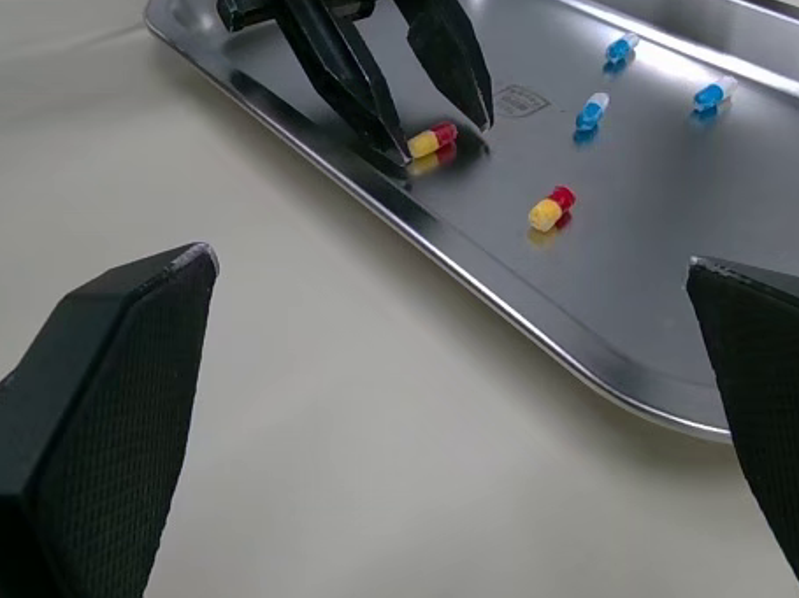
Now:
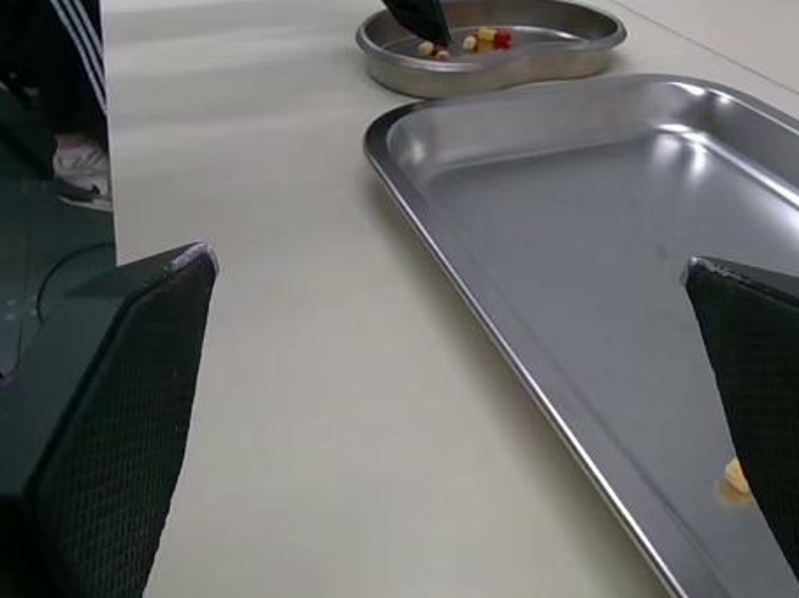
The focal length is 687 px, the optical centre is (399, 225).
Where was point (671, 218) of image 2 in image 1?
hidden
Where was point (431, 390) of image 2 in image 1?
[261, 220]
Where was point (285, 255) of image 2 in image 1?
[90, 142]
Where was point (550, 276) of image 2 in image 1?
hidden
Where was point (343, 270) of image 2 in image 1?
[153, 142]
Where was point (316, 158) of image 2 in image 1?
[103, 50]
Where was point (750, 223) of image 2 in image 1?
[527, 26]
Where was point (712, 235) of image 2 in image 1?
[495, 42]
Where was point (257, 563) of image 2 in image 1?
hidden
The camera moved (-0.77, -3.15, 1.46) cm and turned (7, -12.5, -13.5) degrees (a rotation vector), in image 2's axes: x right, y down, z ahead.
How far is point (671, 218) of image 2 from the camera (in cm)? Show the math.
Same point in image 1: hidden, so can't triangulate
Estimated depth ≈ 30.9 cm
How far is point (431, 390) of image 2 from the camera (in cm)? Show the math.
Same point in image 1: (261, 220)
Lens distortion: small
With the camera's turn undone = (261, 220) rotated by (-7, 12.5, 13.5) degrees = (406, 289)
Shift in y = 289 - 390 = -101 px
Pixels from centre = 289 - 225 = 64 px
Depth = (focal length * move down - pixels from centre * move ahead) / shift = (687 * (-3.15) - 64 * 1.46) / (-101) = (-2164.05 - 93.44) / (-101) = -2257.49 / (-101) = 22.4 cm
